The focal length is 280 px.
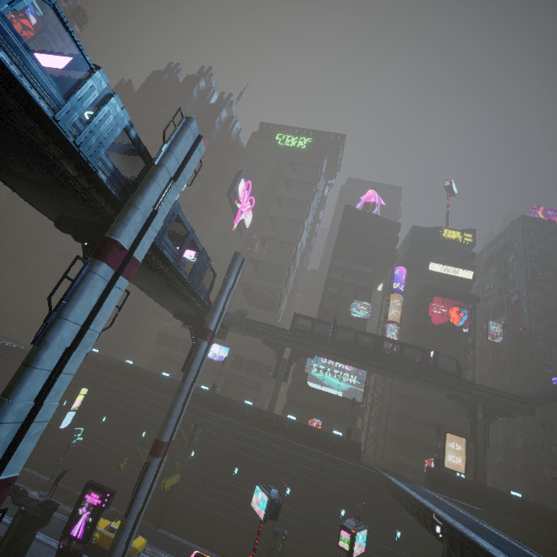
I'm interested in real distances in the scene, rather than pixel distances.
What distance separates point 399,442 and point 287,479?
19.4 metres

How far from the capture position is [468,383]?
34531mm

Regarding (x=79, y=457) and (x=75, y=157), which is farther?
(x=79, y=457)

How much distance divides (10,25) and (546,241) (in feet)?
248

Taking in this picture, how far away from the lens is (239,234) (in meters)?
63.2

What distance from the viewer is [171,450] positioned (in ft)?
108

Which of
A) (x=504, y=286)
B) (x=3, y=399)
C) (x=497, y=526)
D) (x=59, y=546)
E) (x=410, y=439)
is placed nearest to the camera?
(x=3, y=399)

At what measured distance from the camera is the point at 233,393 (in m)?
49.2

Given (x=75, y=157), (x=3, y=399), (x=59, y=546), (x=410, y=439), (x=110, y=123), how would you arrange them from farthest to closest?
(x=410, y=439)
(x=59, y=546)
(x=110, y=123)
(x=75, y=157)
(x=3, y=399)

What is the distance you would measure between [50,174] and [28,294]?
2676 inches

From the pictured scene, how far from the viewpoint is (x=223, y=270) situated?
2368 inches

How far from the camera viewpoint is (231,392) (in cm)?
4931

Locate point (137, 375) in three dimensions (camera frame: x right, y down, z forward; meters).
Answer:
(-18.80, 12.98, 37.25)

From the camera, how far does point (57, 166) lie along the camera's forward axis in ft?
33.8

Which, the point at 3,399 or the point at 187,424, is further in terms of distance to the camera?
the point at 187,424

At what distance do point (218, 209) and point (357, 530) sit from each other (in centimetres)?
6618

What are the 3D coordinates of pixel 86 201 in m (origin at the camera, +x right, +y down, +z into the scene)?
(-8.10, -3.25, 11.75)

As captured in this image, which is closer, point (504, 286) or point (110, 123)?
point (110, 123)

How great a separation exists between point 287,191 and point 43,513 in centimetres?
6458

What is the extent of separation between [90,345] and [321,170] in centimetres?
7058

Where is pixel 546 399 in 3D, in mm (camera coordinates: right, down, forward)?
(32281, 14645, 33594)

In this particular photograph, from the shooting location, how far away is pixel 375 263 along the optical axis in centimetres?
5472

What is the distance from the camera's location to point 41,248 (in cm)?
6262
